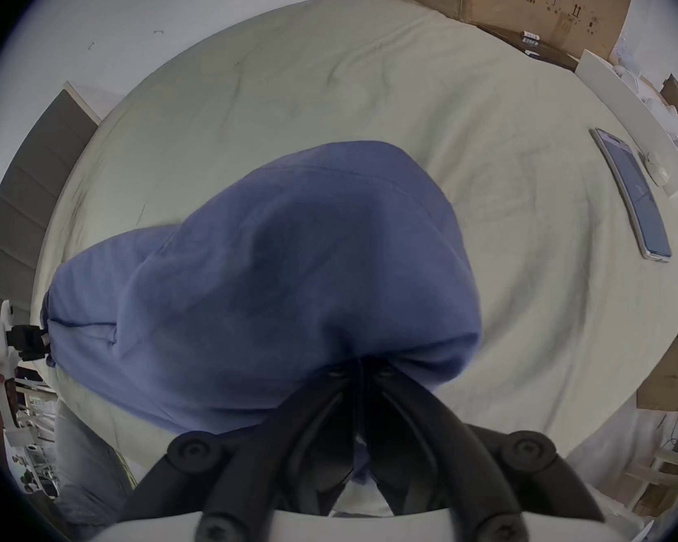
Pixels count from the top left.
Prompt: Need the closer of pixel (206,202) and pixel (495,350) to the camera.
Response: Pixel (495,350)

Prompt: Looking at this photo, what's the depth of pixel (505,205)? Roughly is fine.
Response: 0.11 m

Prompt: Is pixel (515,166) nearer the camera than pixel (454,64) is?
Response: Yes

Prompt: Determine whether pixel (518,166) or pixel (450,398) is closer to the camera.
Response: Pixel (450,398)

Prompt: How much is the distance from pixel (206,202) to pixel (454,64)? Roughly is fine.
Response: 0.29 m

